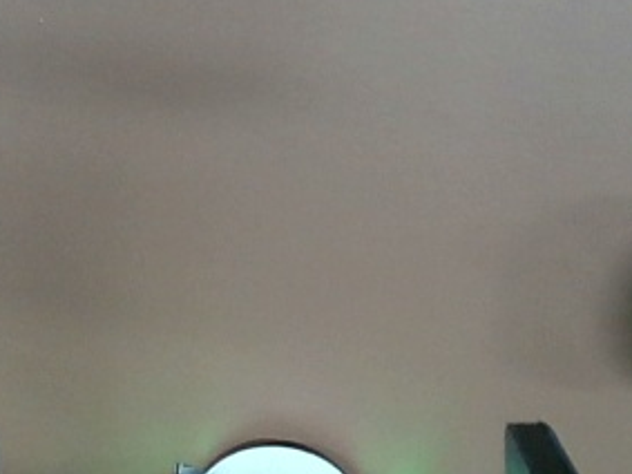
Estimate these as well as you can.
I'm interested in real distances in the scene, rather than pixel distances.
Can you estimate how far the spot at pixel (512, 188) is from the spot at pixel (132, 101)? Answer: ~291 mm
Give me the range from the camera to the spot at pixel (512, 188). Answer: ~652 mm
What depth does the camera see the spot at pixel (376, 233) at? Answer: ~675 mm
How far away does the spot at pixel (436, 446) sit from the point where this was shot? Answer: ~773 mm
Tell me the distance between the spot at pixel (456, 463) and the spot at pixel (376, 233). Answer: ~237 mm
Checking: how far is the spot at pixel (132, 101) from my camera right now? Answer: ~631 mm
